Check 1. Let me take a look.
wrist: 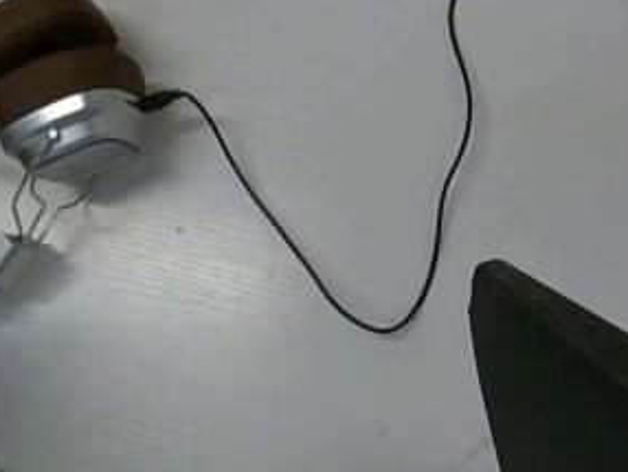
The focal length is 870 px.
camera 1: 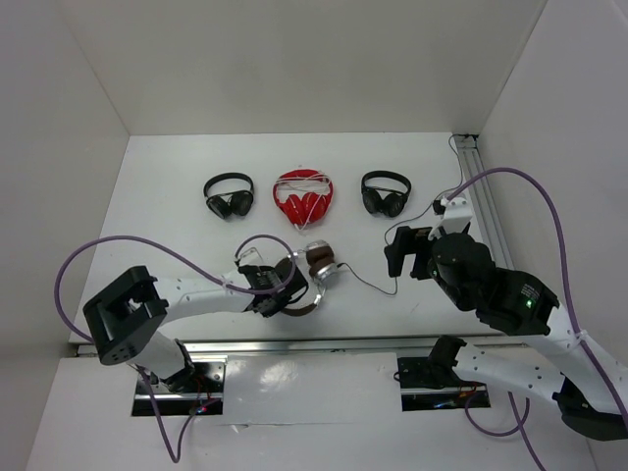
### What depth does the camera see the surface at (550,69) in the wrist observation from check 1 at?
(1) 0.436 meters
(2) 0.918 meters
(1) 0.436 meters

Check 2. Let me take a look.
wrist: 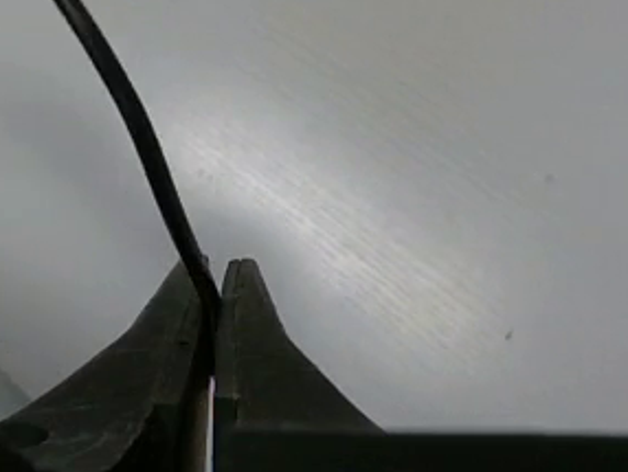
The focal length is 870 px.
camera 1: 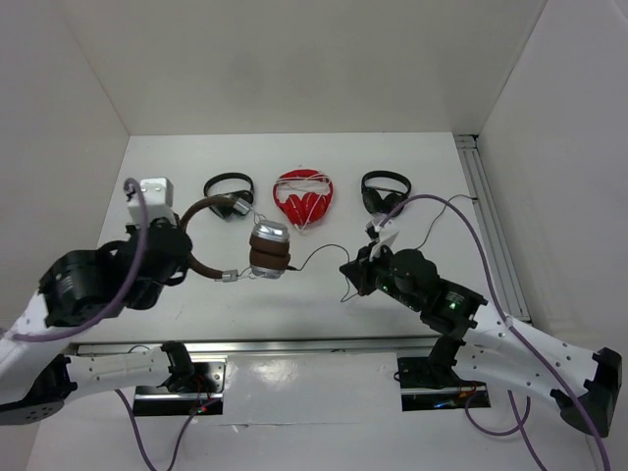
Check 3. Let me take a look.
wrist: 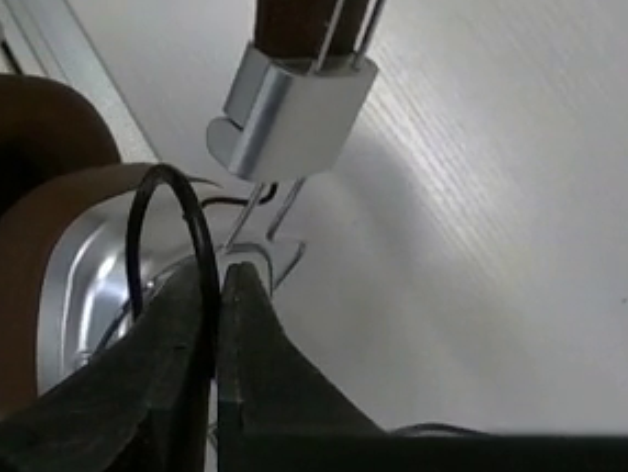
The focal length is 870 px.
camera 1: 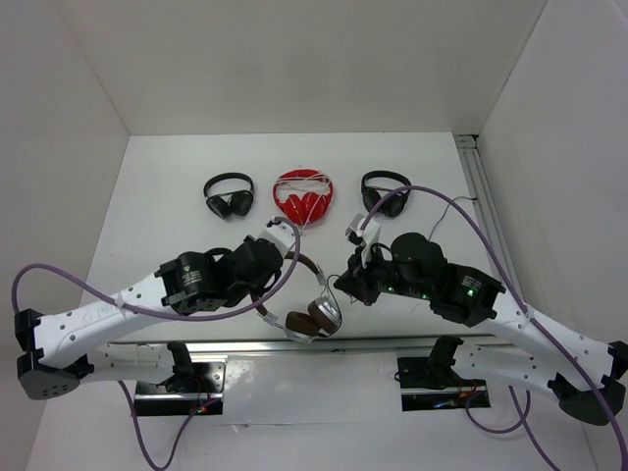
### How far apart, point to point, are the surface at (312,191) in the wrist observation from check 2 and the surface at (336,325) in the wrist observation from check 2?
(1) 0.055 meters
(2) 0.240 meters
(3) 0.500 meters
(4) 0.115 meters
(1) 0.055 meters

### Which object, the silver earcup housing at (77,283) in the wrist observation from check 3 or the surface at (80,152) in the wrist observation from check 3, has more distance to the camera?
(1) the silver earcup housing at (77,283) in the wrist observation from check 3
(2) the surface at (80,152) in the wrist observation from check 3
(2) the surface at (80,152) in the wrist observation from check 3

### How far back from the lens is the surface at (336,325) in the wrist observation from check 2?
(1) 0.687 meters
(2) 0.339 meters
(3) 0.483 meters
(2) 0.339 meters

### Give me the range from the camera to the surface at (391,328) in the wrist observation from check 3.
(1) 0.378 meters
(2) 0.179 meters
(1) 0.378 meters

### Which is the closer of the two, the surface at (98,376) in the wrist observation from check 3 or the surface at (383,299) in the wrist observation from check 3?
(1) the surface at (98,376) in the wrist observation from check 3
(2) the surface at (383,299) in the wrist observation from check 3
(1) the surface at (98,376) in the wrist observation from check 3

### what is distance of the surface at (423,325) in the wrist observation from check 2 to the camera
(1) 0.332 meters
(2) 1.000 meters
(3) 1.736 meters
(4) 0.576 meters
(1) 0.332 meters

